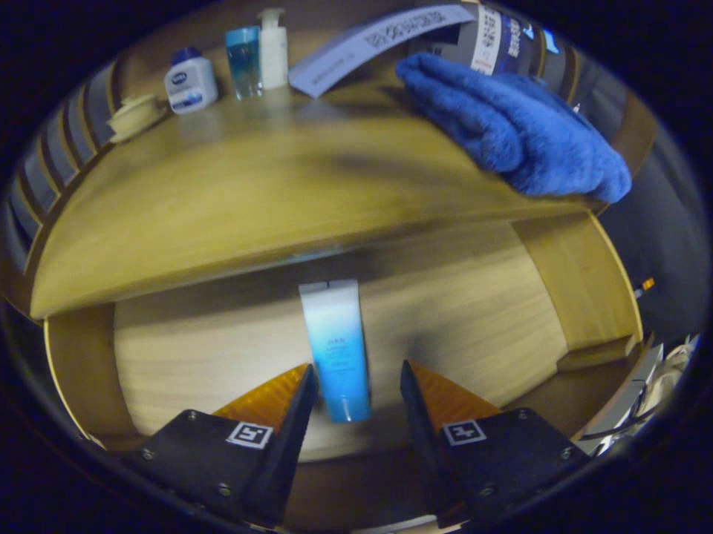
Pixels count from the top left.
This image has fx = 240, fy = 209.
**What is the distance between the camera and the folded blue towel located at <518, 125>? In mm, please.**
Around 81 mm

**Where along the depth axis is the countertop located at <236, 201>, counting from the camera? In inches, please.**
Around 4.0 in

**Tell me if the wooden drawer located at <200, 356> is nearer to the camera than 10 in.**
Yes

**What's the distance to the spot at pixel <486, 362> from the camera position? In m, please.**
Around 0.174 m

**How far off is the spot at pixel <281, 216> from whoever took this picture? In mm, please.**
Around 99 mm

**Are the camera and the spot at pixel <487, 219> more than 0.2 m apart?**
No

